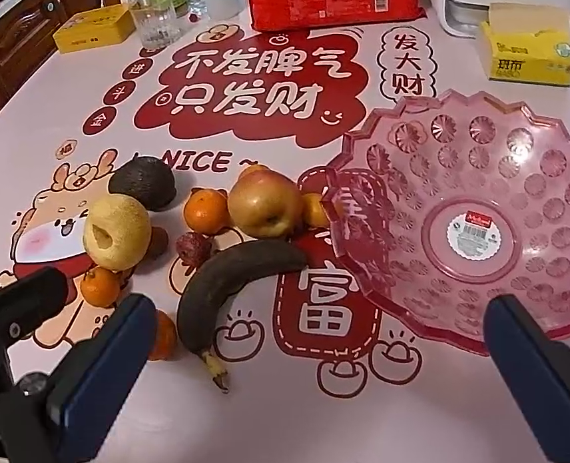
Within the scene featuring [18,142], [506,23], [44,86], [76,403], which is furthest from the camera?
[44,86]

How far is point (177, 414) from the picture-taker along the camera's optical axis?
305 millimetres

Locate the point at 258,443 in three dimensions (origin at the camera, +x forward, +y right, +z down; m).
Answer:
(0.285, -0.023, 0.165)

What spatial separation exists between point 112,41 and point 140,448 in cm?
71.7

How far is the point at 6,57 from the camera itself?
1.227 metres

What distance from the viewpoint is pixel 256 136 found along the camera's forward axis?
1.570ft

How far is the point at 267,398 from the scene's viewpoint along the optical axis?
30.6 cm

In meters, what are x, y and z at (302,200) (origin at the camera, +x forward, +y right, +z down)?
(0.360, 0.016, -0.028)

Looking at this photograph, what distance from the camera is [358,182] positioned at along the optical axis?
35.2 cm

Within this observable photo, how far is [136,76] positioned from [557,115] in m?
0.638

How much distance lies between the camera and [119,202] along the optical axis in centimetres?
34.5

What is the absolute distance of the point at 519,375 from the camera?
9.1 cm

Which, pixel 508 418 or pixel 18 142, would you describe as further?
pixel 18 142

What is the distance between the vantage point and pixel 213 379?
0.314 metres

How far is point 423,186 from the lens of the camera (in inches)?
15.14

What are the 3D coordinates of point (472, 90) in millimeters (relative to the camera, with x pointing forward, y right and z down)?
(476, 249, -183)

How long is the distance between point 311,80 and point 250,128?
0.119m

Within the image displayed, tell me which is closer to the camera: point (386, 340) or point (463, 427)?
point (463, 427)

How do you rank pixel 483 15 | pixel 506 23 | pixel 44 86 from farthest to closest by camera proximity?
1. pixel 44 86
2. pixel 483 15
3. pixel 506 23

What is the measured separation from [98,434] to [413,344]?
0.276 m

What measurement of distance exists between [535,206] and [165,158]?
42.1cm

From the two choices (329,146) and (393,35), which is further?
(393,35)

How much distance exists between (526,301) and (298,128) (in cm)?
31.8
